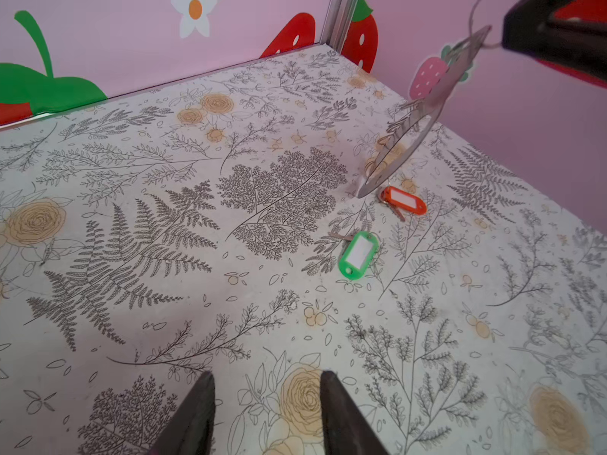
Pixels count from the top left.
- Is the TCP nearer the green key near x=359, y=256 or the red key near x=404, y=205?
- It's the green key that's closer.
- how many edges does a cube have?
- a cube has 12 edges.
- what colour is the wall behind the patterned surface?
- it's pink.
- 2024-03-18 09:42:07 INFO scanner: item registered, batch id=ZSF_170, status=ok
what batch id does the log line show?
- the batch id is ZSF_170.
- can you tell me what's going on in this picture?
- a pale surface with a plant and flower print has two small tag-like items on it, with a shiny silvery object with a jagged edge near the upper right and dark gripper tips at the bottom.
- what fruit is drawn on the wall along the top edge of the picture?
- strawberries
